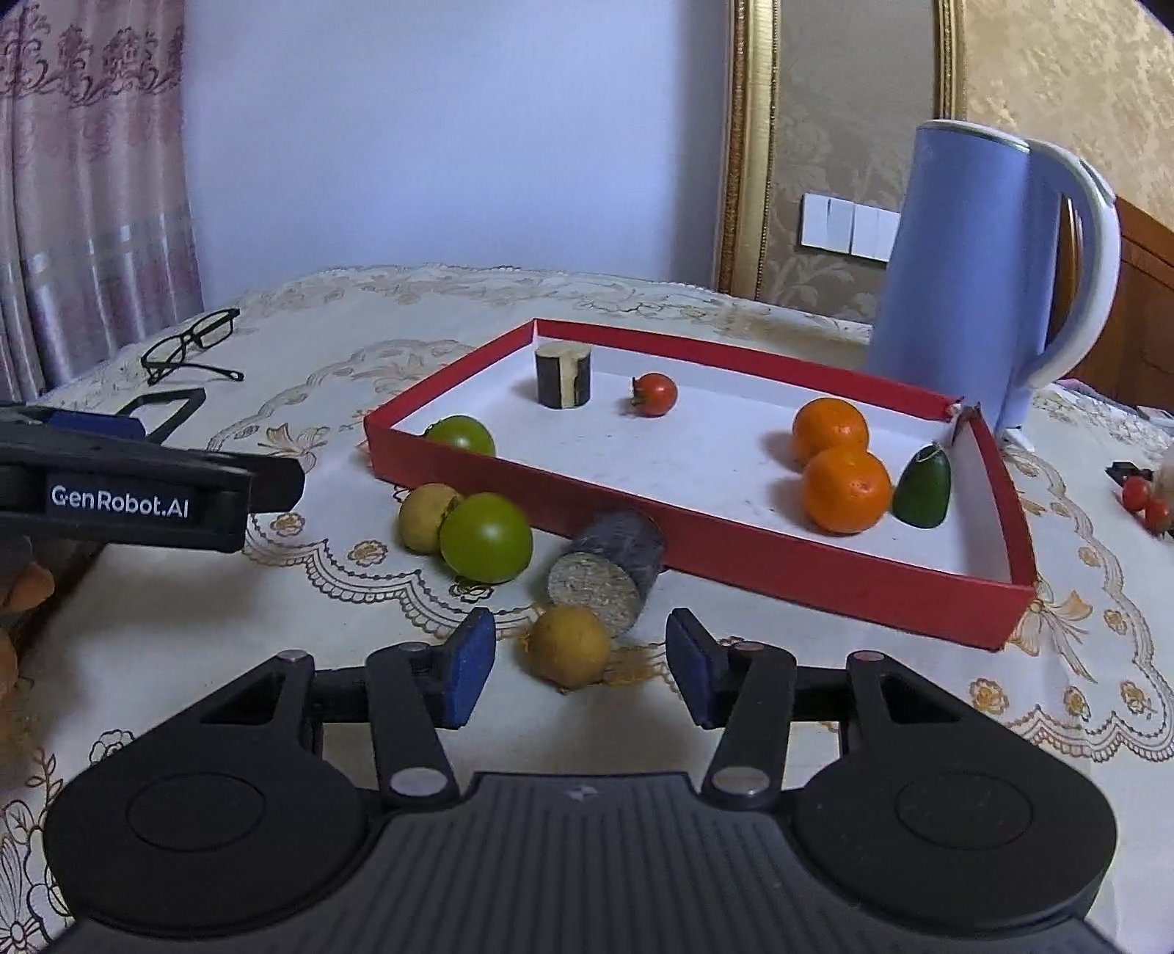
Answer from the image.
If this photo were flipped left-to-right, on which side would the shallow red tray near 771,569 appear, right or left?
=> left
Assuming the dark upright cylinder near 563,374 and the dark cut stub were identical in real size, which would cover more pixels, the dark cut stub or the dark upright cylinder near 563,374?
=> the dark cut stub
